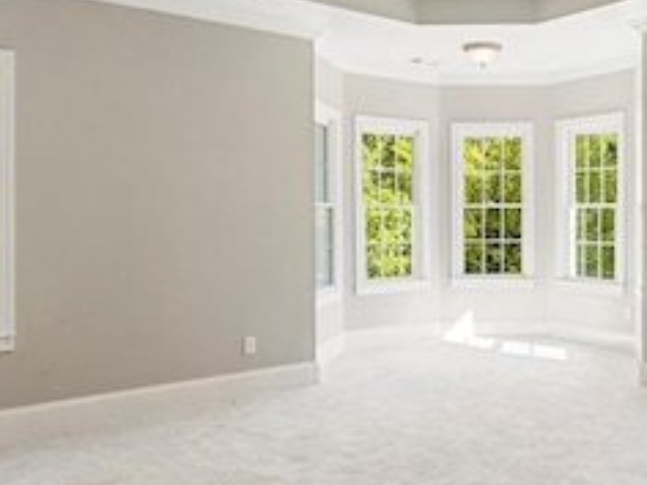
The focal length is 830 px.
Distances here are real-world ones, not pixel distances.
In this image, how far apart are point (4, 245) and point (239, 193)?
4.89 ft

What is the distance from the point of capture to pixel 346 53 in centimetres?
716

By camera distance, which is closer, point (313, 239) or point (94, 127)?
point (94, 127)

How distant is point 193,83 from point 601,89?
3.82m

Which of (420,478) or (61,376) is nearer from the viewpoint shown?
(420,478)

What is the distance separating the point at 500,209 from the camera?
8319mm

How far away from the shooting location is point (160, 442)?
4.93 metres

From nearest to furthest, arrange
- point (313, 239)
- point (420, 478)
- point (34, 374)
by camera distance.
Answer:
point (420, 478) → point (34, 374) → point (313, 239)

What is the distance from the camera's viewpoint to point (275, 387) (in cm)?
611

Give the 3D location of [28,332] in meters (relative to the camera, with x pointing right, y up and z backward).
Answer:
(-1.62, -0.51, -5.26)

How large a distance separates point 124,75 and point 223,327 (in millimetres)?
1756

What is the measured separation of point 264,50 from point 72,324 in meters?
2.20

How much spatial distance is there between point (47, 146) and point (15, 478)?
1.90 meters

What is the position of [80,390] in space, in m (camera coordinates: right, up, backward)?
(-1.37, -0.87, -5.41)

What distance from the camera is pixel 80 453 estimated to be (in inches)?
190

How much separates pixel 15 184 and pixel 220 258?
1.35 meters

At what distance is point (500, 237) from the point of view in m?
8.33

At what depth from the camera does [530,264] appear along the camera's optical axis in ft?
26.8

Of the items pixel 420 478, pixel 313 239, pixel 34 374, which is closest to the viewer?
pixel 420 478

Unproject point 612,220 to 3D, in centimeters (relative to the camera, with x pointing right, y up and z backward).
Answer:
(274, 21, -750)

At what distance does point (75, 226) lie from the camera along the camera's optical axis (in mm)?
5391

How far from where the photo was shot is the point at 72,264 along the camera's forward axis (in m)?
5.39

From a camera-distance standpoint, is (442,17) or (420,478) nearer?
(420,478)
